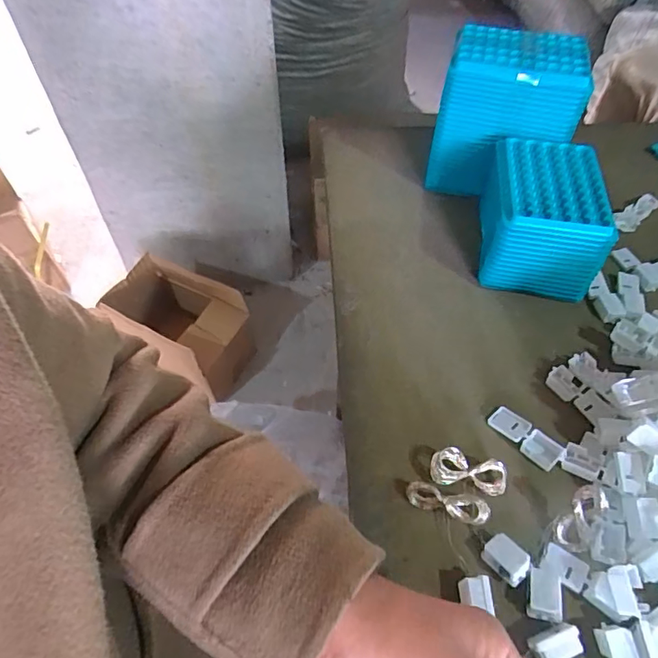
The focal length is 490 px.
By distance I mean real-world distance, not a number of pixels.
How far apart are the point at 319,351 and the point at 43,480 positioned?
1.076 metres

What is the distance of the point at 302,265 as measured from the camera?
140.1cm

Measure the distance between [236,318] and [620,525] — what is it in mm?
923

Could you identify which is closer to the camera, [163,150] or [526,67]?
[526,67]

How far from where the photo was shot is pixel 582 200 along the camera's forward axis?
1.627 feet

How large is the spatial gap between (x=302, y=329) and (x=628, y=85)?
1.043m

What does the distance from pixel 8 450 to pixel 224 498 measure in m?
0.104

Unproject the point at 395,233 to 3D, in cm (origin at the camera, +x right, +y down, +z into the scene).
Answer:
(6.9, -9.8, 50.6)

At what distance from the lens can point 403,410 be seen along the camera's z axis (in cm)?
38.4

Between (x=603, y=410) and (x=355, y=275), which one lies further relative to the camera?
(x=355, y=275)

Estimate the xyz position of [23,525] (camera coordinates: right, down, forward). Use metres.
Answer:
(-0.100, 0.065, 0.161)

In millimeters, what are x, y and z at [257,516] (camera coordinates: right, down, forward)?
(-34, 88, 231)

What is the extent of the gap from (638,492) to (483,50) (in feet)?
1.261

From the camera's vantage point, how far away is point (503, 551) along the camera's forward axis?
0.310 meters

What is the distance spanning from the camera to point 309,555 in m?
0.221

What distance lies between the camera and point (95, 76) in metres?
0.870

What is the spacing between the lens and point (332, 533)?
233mm

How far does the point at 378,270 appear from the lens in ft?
1.539

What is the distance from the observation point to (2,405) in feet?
0.516

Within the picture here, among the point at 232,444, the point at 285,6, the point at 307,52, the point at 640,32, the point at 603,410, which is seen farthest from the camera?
the point at 640,32

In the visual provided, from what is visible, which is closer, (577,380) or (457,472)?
(457,472)

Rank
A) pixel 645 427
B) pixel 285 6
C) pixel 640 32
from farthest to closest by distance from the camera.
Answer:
pixel 640 32, pixel 285 6, pixel 645 427

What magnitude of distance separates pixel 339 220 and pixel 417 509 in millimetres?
297
